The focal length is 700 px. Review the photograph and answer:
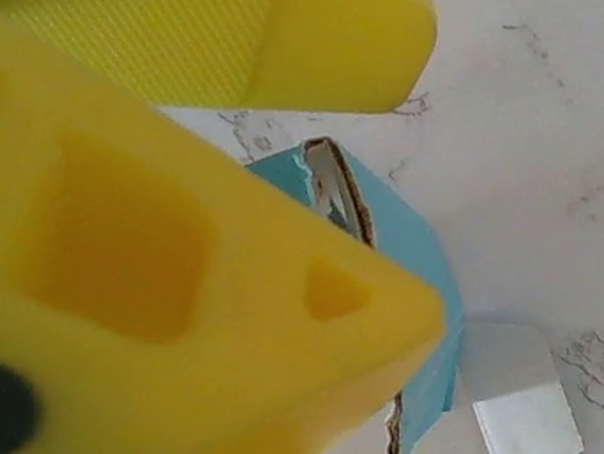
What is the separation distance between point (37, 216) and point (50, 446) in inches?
0.46

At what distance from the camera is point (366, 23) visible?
86 mm

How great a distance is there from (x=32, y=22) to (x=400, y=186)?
0.126 m

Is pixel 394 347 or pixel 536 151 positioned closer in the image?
pixel 394 347

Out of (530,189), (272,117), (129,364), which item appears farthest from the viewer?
(272,117)

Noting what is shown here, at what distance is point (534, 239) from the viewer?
0.618 feet

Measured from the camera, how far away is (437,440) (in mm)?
187

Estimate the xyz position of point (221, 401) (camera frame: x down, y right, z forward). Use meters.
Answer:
(0.010, -0.004, 0.038)

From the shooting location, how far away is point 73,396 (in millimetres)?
33

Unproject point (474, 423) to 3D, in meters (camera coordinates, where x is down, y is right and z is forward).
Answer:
(0.054, 0.048, 0.185)

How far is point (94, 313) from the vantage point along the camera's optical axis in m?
0.037

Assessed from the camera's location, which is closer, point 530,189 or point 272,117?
point 530,189

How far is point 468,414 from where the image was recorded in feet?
0.610

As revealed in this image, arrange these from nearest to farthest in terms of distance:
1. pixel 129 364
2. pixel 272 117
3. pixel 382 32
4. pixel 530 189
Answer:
pixel 129 364
pixel 382 32
pixel 530 189
pixel 272 117

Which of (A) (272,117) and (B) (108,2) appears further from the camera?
(A) (272,117)

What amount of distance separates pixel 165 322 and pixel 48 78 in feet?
0.049

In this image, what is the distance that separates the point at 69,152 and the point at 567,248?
0.169 metres

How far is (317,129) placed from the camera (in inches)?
8.31

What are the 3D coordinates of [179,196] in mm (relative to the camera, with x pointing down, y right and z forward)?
(-2, -7, 43)

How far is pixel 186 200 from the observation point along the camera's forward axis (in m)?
0.043

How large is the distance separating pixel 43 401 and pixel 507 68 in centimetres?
18.7

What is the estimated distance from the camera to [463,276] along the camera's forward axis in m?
0.192
